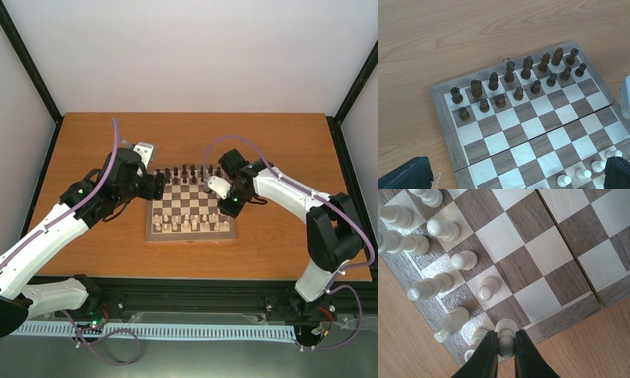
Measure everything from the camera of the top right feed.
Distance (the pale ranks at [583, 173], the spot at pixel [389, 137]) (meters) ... 0.299
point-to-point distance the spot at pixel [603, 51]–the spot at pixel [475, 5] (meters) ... 0.291
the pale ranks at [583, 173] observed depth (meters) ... 0.315
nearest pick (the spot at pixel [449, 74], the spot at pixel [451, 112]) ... spot at pixel [451, 112]
